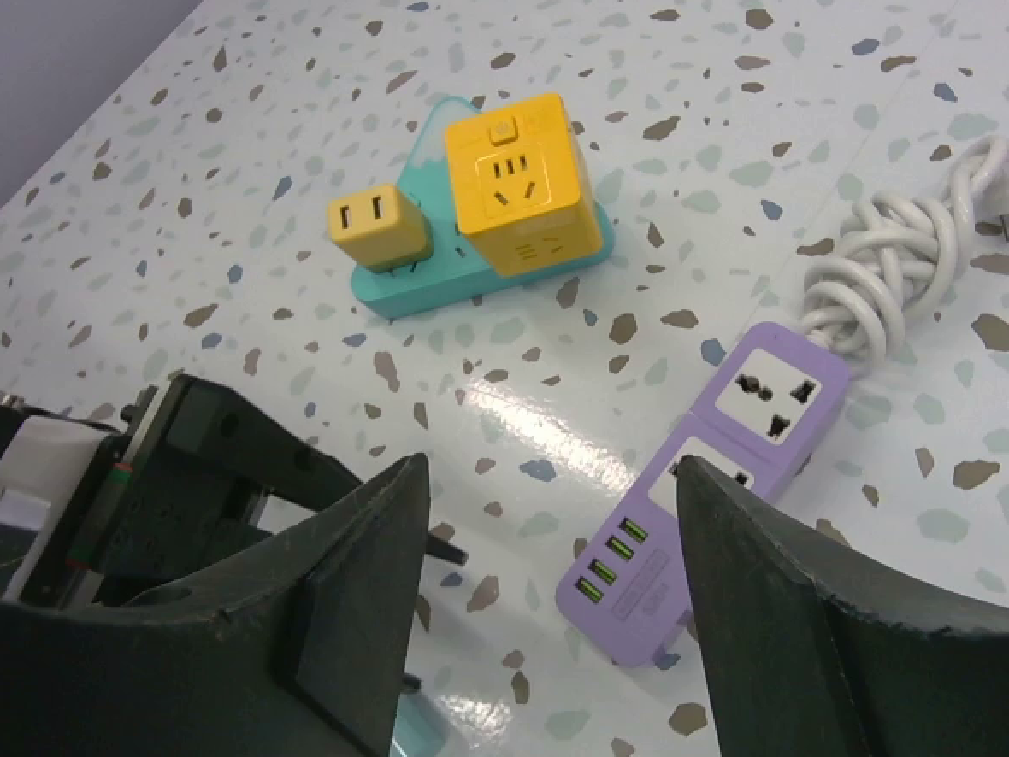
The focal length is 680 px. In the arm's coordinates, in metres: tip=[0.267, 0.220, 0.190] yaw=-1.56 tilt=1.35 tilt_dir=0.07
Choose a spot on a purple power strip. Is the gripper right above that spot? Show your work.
Purple power strip: pixel (773, 397)
Spot straight below the gripper: (648, 588)
Error right in the image ~ 0.059 m
Error up in the image ~ 0.075 m
Image right, in the arm's axes = (cos(yaw), sin(yaw)) = (cos(-1.56), sin(-1.56)) = (0.011, -1.000)
Image up, in the arm's axes = (-sin(yaw), cos(yaw)) = (1.000, 0.011)
Move = error right * image right + error up * image up = 0.059 * (0.011, -1.000) + 0.075 * (1.000, 0.011) = (0.076, -0.058) m
New position = tip + move = (0.267, 0.220) + (0.076, -0.058) = (0.343, 0.162) m
Length of the move = sqrt(0.076**2 + (-0.058)**2) = 0.096 m
Lined up (within 0.02 m)? 0.096 >= 0.02, so no
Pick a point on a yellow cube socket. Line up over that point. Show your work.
Yellow cube socket: pixel (378, 226)
Spot straight below the gripper: (648, 588)
Error right in the image ~ -0.117 m
Error up in the image ~ 0.171 m
Image right, in the arm's axes = (cos(yaw), sin(yaw)) = (cos(-1.56), sin(-1.56)) = (0.011, -1.000)
Image up, in the arm's axes = (-sin(yaw), cos(yaw)) = (1.000, 0.011)
Move = error right * image right + error up * image up = -0.117 * (0.011, -1.000) + 0.171 * (1.000, 0.011) = (0.170, 0.119) m
New position = tip + move = (0.267, 0.220) + (0.170, 0.119) = (0.437, 0.339) m
Length of the move = sqrt(0.170**2 + 0.119**2) = 0.208 m
Lined up before the move (within 0.02 m)? 0.208 >= 0.02, so no
